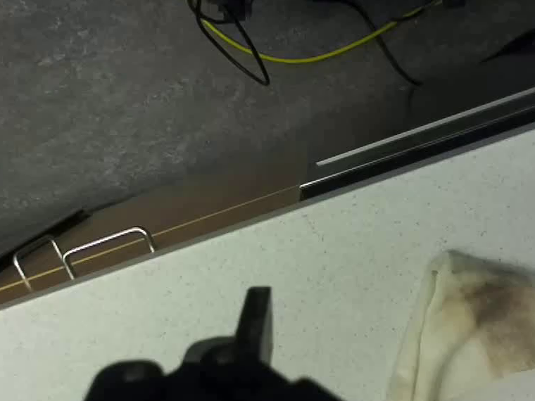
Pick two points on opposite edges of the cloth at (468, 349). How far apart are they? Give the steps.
Real span ≈ 11.3 cm
Opposite edges: (406, 331), (530, 368)
Span in the image = √((530 - 406)² + (368 - 331)²) = 129 px
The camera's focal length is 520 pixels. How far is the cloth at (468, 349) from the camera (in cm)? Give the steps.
Distance from the camera = focal length × real span / span in the image = 520 × 11.3 / 129 = 45.6 cm
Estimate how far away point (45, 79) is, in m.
1.347
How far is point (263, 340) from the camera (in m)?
0.129
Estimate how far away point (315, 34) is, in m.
1.276
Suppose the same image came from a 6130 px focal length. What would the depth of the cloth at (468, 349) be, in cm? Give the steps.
Distance from the camera = focal length × real span / span in the image = 6130 × 11.3 / 129 = 537.0 cm
